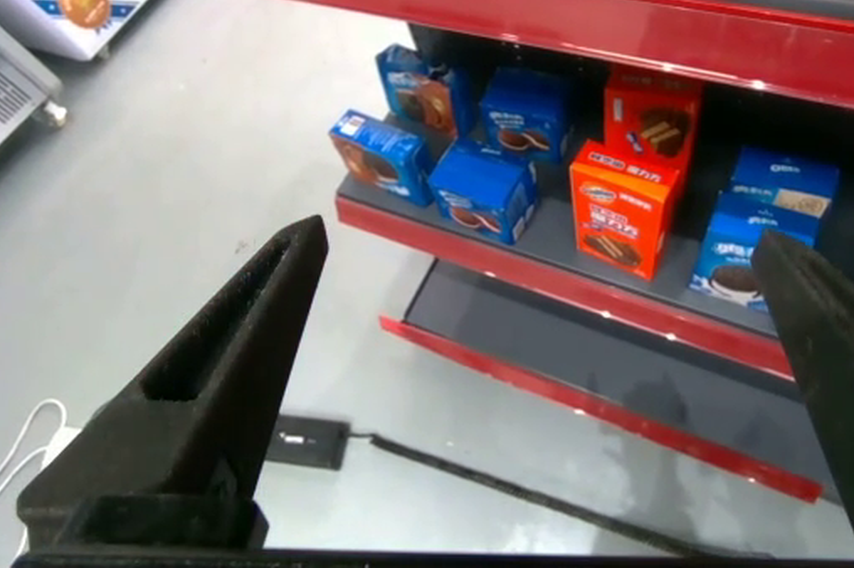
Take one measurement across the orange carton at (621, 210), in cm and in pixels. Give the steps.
True size ≈ 10.6 cm
Edges: (573, 195), (669, 225)
Size in the image = √((669 − 573)² + (225 − 195)²) = 101 px
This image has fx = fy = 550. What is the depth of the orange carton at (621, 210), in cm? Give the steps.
Distance = focal length × true size / size in the image = 550 × 10.6 / 101 = 57.7 cm
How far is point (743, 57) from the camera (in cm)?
30.0
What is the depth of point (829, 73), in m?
0.287
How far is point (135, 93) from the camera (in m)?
1.847
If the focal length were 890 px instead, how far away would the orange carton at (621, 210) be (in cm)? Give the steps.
Distance = focal length × true size / size in the image = 890 × 10.6 / 101 = 93.4 cm
